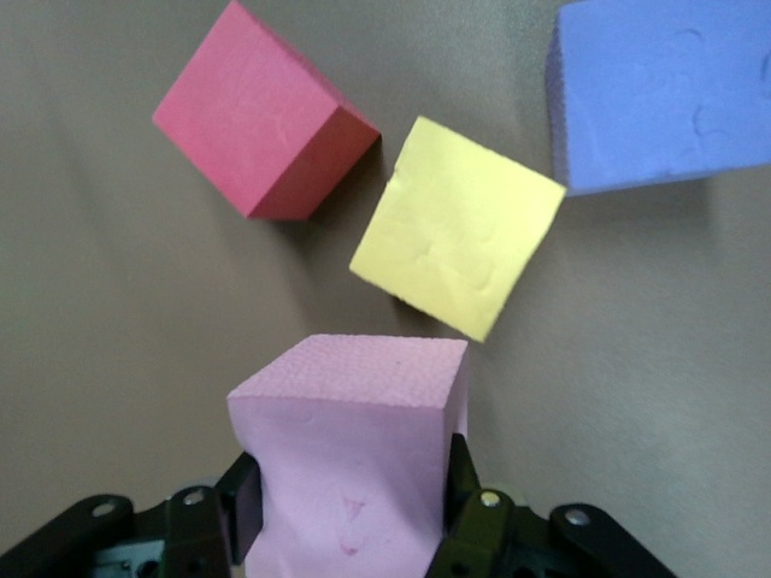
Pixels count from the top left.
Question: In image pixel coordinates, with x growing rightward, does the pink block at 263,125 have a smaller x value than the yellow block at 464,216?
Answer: Yes

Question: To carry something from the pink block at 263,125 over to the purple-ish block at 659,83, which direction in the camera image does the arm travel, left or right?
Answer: Right

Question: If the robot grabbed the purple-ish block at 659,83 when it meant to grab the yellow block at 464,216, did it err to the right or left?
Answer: Right

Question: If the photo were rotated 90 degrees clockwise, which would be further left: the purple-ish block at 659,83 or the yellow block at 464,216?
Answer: The yellow block

